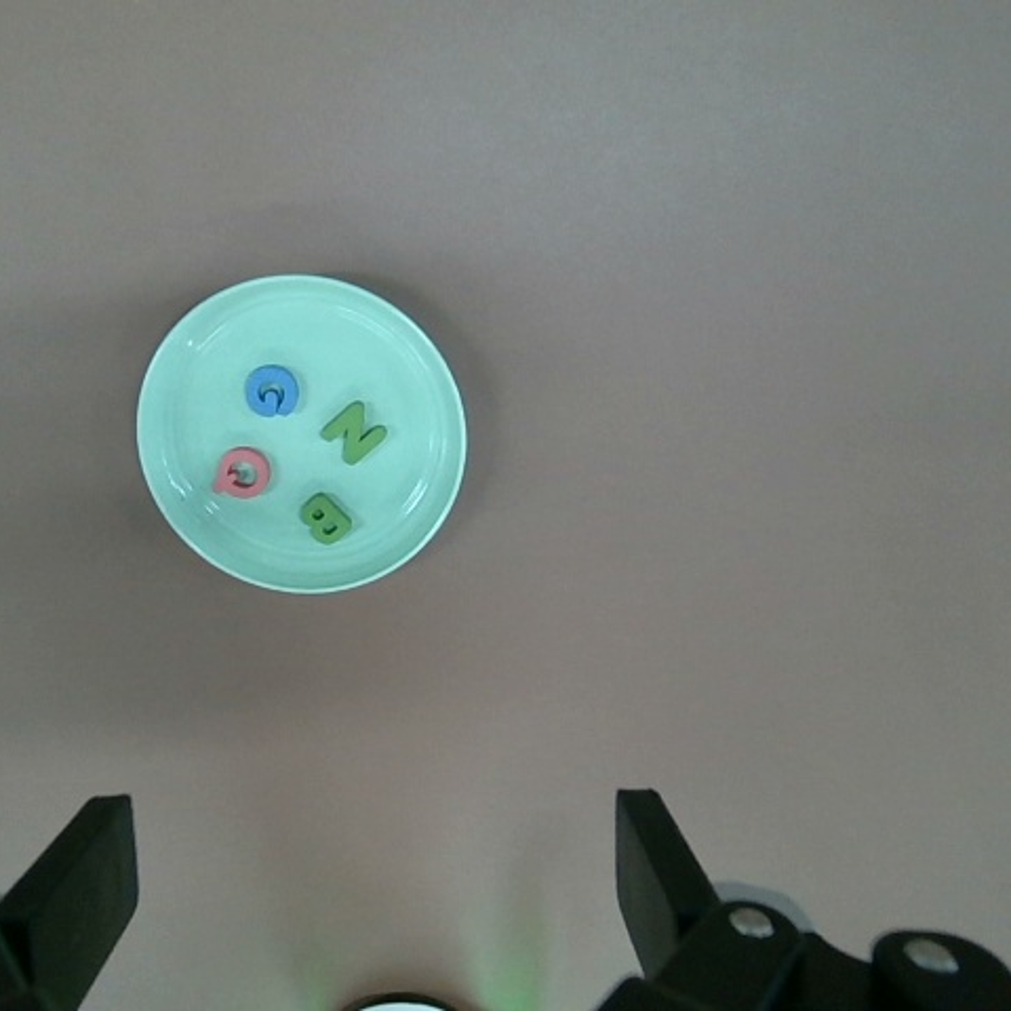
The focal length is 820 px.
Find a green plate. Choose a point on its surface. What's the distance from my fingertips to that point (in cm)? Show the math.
Where the fingertips would meet: pixel (376, 805), depth ≈ 16.4 cm
Green plate: pixel (302, 430), depth ≈ 51.2 cm
Forward = object depth − fingertip depth = 51.2 − 16.4 = 34.8 cm
Right of the fingertips ≈ -6.9 cm
Down from the fingertips ≈ -10.9 cm
Total distance = √(forward² + right² + down²) = √(34.8² + (-6.9)² + (-10.9)²) = 37.1 cm
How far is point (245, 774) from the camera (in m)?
0.60
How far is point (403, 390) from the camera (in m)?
0.50
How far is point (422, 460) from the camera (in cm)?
51.6
